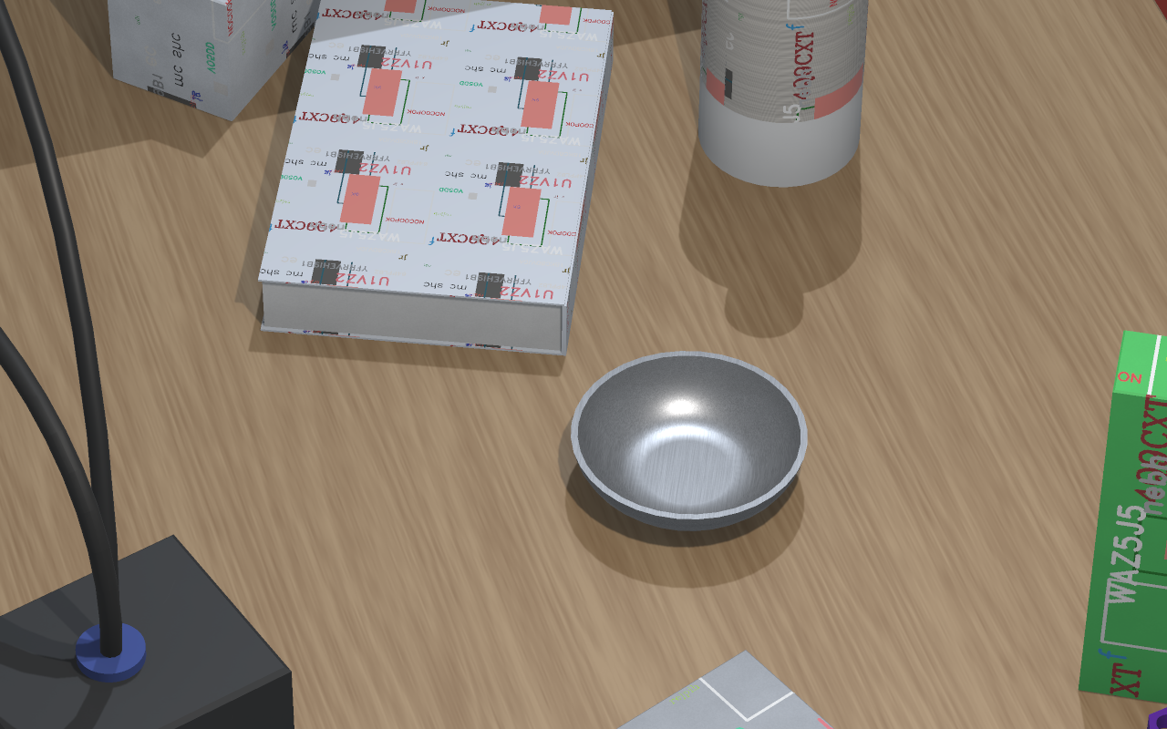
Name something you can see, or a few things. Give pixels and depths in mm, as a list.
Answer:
- bowl (688, 439): 2215 mm

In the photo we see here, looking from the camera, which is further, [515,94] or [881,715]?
[515,94]

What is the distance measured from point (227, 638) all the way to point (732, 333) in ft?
1.23

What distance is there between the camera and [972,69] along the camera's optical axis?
2.40 m

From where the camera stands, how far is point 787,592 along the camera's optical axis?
2.15 metres

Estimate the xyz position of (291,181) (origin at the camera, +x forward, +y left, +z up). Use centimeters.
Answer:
(229.1, 13.3, 8.3)

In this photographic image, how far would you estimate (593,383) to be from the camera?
2.25 m

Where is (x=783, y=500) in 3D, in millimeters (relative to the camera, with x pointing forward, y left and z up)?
(2194, -87, -59)

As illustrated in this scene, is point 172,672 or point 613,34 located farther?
point 613,34

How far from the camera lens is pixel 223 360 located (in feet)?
7.39

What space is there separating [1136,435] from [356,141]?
0.46m

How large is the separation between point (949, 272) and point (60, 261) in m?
0.52

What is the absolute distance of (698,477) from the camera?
2.20 meters

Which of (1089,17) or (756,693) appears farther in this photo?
(1089,17)

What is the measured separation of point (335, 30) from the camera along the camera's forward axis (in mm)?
2366

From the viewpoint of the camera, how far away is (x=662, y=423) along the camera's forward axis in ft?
7.28

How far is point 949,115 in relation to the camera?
2.38m

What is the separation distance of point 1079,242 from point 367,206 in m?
0.33
